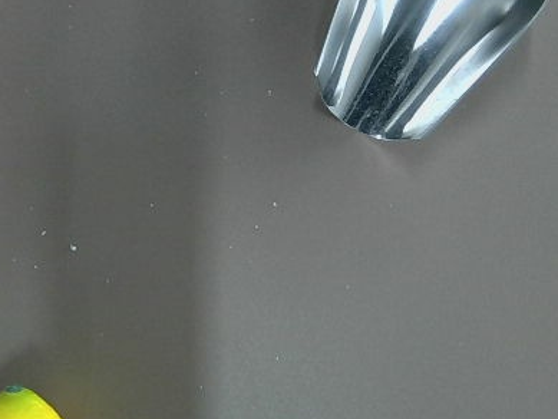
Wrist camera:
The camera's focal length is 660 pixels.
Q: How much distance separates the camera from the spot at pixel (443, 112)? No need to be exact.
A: Around 14 inches.
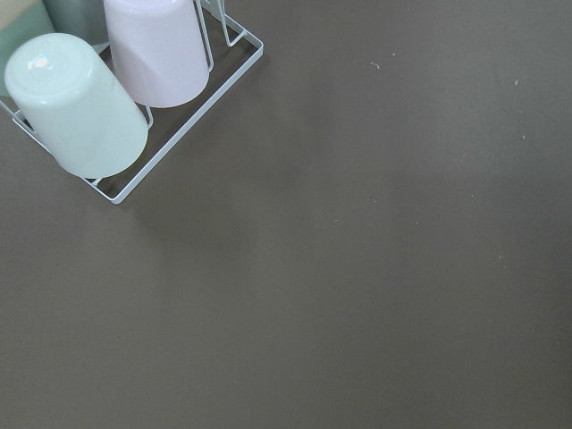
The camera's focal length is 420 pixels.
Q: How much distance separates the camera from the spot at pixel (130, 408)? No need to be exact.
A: Around 14 inches.
